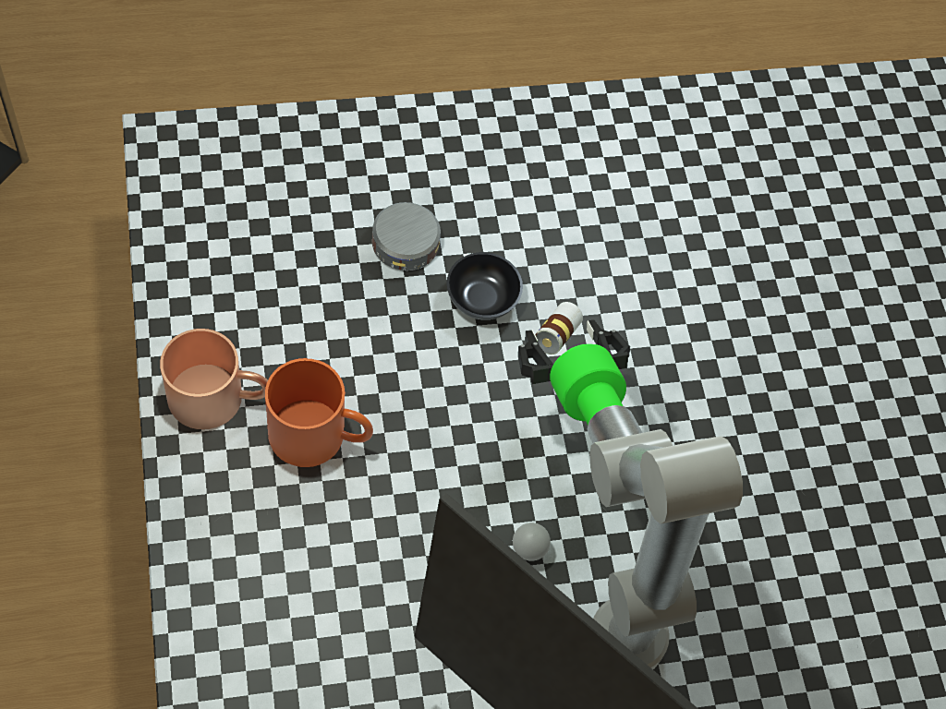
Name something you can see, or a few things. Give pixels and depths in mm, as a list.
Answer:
- mug [309, 405]: 1709 mm
- battery [559, 328]: 1619 mm

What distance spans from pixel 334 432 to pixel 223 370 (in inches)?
7.10

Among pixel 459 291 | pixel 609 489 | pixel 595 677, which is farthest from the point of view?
pixel 459 291

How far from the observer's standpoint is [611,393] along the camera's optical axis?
1.52 m

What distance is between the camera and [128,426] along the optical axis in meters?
2.48

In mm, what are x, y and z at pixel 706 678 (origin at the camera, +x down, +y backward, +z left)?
(359, -1597, -258)

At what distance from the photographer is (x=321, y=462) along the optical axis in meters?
1.67

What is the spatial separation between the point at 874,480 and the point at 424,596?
2.127ft

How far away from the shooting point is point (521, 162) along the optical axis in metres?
1.91

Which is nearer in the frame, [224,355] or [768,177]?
[224,355]

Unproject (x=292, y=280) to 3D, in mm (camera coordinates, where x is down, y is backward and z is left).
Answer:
(-92, -1794, 224)

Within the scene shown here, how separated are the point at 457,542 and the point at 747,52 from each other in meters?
2.06

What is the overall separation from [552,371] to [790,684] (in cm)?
43.8

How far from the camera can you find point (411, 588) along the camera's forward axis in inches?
63.63

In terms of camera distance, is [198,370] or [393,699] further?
[198,370]

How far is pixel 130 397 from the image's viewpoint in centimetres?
251.0

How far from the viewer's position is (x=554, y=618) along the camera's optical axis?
1160 millimetres

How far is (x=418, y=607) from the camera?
160.6cm
